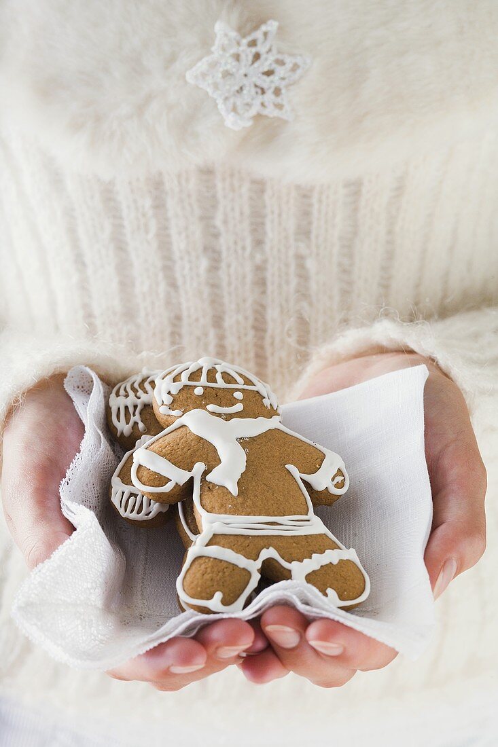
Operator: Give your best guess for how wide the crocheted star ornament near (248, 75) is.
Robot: 5.0cm
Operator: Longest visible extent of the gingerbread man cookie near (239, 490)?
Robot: 11.4cm
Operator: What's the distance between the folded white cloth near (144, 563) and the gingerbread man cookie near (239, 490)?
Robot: 5.1cm
